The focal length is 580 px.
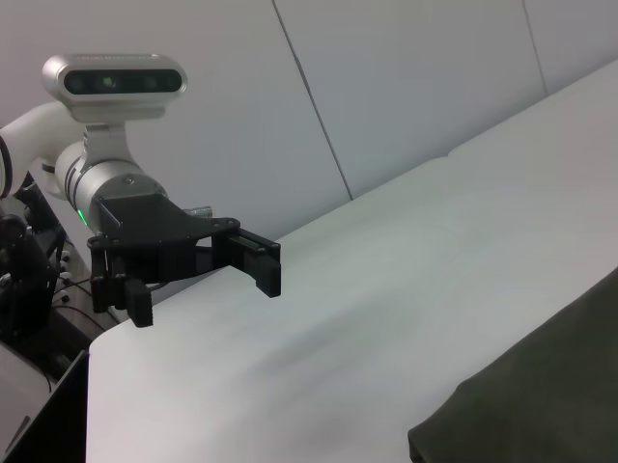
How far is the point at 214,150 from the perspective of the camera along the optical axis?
0.85 m

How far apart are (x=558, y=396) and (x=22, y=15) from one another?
2.362ft

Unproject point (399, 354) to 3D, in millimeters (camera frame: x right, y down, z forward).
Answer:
(71, 102, 494)

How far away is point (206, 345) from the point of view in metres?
0.66

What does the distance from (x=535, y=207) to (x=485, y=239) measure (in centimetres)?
7.2

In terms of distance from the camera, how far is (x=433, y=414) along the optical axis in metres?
0.41

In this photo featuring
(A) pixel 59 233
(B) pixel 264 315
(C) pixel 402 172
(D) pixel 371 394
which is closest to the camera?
(D) pixel 371 394

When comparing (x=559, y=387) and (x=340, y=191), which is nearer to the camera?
(x=559, y=387)

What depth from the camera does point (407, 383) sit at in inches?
17.84

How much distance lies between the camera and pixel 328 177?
0.92 meters

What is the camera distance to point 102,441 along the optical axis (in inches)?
22.17

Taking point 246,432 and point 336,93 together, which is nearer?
point 246,432

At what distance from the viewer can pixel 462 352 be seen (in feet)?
1.51

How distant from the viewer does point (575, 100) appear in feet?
2.97

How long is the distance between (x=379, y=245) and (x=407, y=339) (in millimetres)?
223

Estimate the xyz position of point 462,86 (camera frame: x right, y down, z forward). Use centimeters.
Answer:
(23.8, -23.8, 94.9)

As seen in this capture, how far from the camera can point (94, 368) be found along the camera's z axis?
73.1 cm

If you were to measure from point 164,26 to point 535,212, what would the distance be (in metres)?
0.53

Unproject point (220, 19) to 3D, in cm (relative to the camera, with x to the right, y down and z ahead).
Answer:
(-12.8, -29.2, 80.3)

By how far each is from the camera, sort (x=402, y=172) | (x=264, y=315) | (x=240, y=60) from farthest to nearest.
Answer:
1. (x=402, y=172)
2. (x=240, y=60)
3. (x=264, y=315)

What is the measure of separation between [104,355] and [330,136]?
44.8cm

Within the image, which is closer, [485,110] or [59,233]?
[485,110]

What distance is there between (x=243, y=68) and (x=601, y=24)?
24.42 inches
